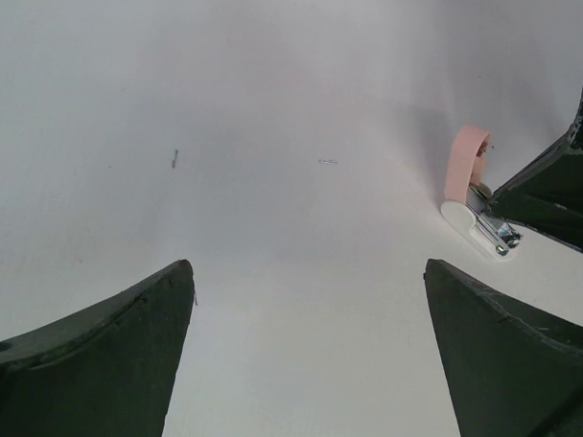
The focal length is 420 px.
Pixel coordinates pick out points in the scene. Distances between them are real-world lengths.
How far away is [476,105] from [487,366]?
0.283m

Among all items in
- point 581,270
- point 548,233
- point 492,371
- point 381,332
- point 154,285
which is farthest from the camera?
point 581,270

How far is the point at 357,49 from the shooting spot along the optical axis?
319 mm

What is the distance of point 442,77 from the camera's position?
32.8 centimetres

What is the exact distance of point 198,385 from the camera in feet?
0.763

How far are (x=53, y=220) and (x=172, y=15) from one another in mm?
161

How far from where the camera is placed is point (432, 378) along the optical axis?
0.259 meters

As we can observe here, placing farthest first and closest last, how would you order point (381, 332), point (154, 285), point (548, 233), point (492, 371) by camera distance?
point (381, 332), point (548, 233), point (154, 285), point (492, 371)

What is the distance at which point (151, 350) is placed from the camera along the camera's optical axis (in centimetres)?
11.1

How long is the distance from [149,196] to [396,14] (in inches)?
9.65

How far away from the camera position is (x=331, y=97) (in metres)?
0.302

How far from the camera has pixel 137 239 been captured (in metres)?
0.249

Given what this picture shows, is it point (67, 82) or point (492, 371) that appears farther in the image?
point (67, 82)

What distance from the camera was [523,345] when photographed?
0.258ft

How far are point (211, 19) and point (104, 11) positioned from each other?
0.230 ft

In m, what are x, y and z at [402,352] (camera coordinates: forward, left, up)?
(0.260, -0.071, -0.086)

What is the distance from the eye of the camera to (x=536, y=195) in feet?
0.755

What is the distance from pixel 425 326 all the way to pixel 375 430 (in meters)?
0.072

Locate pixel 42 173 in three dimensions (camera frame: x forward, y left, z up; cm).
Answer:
(24.8, 14.5, 2.6)

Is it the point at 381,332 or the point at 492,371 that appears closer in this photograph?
the point at 492,371

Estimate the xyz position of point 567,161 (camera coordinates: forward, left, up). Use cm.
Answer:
(20.1, -14.0, 2.9)

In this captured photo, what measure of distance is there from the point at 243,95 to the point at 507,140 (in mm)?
212

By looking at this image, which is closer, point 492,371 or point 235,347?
point 492,371
